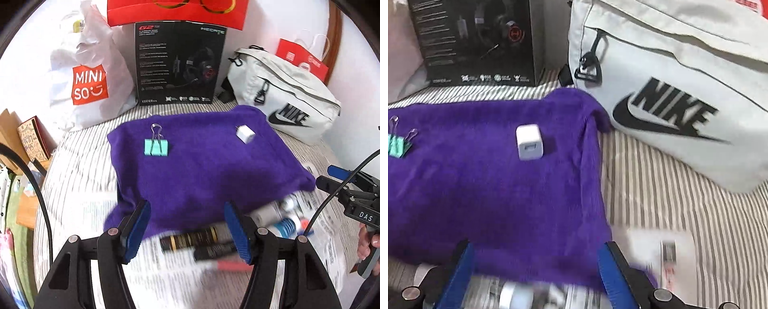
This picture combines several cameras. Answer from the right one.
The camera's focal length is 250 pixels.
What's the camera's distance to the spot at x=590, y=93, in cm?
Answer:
30.9cm
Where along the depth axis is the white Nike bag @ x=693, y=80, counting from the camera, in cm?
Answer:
23.5cm
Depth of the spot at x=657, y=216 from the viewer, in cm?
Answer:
24.1cm
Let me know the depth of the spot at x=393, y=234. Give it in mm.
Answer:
195mm
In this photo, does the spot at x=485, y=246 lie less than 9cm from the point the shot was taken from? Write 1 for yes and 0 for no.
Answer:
0
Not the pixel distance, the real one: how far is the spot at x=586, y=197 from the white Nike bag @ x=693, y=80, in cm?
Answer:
16.7cm
